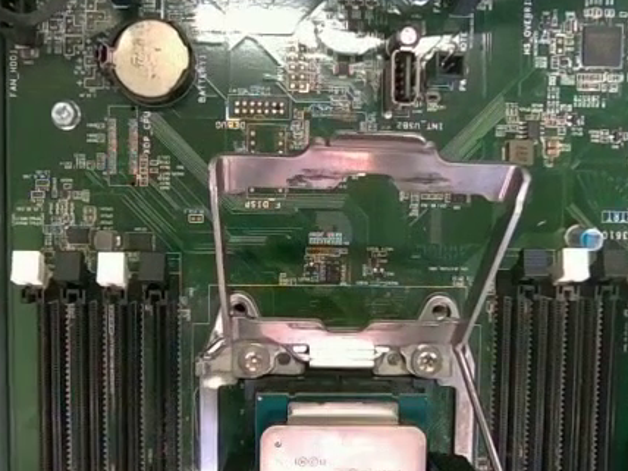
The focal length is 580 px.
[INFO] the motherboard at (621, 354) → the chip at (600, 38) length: 3 inches.
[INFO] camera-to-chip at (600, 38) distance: 6 inches.
